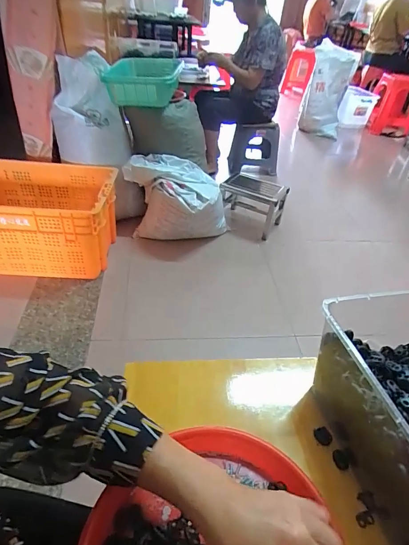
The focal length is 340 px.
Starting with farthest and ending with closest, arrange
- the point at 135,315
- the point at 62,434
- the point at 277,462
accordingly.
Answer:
the point at 135,315
the point at 277,462
the point at 62,434

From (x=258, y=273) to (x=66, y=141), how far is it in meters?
1.03

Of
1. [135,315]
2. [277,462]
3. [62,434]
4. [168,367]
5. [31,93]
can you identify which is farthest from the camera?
[135,315]

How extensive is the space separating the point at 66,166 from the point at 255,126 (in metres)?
1.42

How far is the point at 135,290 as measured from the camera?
1667mm

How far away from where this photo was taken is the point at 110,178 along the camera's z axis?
1.42m

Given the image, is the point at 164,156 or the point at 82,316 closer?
the point at 82,316

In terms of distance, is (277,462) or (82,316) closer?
(277,462)

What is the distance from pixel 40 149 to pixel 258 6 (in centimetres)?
140.4

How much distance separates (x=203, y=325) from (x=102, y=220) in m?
0.70

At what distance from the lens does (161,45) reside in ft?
5.93

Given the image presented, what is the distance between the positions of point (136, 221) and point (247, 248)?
605mm

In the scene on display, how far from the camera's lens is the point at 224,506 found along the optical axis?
0.27 meters

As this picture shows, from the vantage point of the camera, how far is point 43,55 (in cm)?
133.0

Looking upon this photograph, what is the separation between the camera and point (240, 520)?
26.6 cm

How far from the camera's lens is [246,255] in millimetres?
1608

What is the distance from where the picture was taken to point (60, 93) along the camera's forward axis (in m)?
1.42

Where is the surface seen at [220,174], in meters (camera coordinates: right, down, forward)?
(0.127, -0.791, 2.745)

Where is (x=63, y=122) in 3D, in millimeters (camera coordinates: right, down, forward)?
(-590, -627, 1422)

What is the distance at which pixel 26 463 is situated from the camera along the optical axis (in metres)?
0.33

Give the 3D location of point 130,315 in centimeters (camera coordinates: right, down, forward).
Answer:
(-36.3, 21.3, 166.9)

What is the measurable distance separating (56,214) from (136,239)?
1.734ft

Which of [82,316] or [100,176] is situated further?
[100,176]
